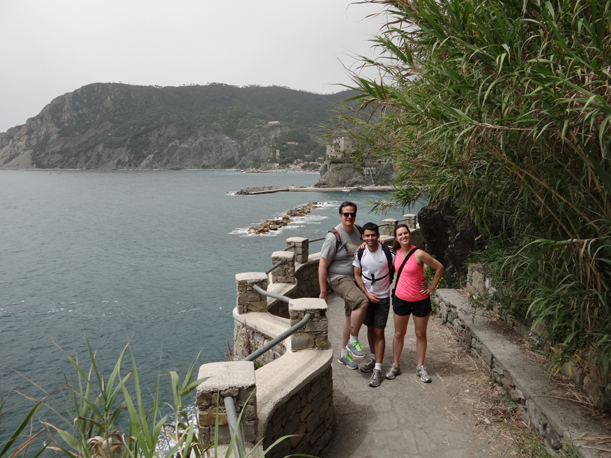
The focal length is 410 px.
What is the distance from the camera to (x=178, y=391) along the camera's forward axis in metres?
2.78

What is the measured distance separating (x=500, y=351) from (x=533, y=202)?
2.34 metres

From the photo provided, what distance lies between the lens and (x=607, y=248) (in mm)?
3670

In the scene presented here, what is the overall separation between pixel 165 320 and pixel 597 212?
56.6 ft

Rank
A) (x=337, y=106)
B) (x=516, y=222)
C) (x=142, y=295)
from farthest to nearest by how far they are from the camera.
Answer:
1. (x=142, y=295)
2. (x=337, y=106)
3. (x=516, y=222)

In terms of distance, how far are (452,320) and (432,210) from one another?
362cm

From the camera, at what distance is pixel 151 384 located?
12.7 m

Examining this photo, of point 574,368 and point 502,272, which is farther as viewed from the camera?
point 502,272

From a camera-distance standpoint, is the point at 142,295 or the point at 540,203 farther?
the point at 142,295

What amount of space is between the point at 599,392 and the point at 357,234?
3.24 metres

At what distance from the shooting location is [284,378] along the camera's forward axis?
14.6 ft

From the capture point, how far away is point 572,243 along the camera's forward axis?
396 centimetres

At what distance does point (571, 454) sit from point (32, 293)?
25883 mm

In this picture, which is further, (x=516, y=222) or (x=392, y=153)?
(x=392, y=153)

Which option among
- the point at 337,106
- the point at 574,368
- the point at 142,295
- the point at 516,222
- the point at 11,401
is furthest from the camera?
the point at 142,295

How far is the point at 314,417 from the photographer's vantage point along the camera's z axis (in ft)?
15.4

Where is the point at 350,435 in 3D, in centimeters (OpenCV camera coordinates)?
(55, 250, 500)

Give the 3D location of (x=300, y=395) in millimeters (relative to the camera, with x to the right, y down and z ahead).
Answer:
(-55, 1805, 4488)

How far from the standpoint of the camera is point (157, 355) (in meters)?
14.8

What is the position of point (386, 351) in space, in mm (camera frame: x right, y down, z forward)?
(1385, 2097, 7059)

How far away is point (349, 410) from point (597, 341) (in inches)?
115

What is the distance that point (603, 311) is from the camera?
4.12m

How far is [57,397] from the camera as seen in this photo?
12797 millimetres
